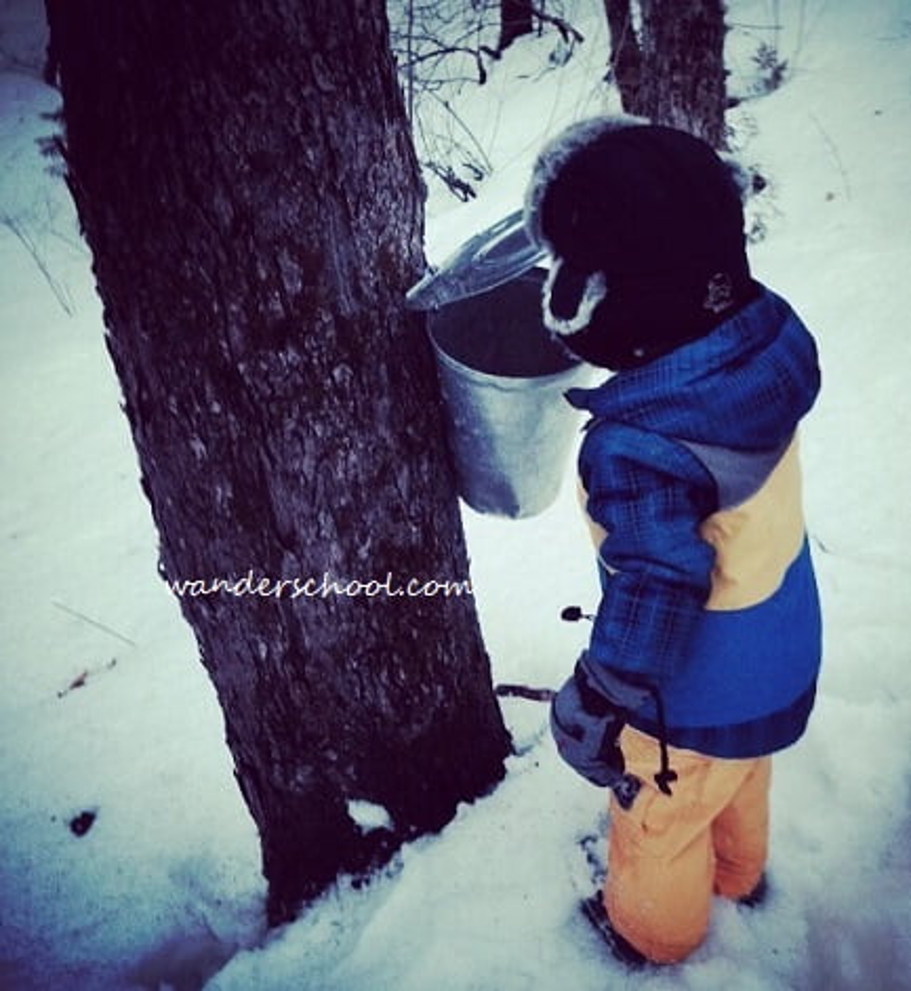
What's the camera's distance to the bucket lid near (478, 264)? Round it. Looks like 39in.
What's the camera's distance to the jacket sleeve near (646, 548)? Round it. Looks like 39in.
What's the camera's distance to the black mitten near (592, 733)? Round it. Looks like 44in.
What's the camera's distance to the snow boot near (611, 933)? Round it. Looks like 53in.
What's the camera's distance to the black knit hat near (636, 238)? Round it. Looks like 37in.
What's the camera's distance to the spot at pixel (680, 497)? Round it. Looks like 38in.
